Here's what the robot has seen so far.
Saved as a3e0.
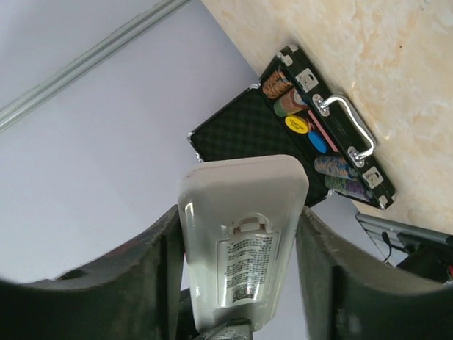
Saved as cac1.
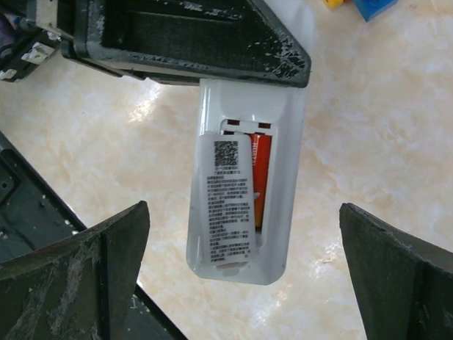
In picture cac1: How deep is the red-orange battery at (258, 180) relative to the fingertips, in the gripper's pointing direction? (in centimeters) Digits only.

0.7

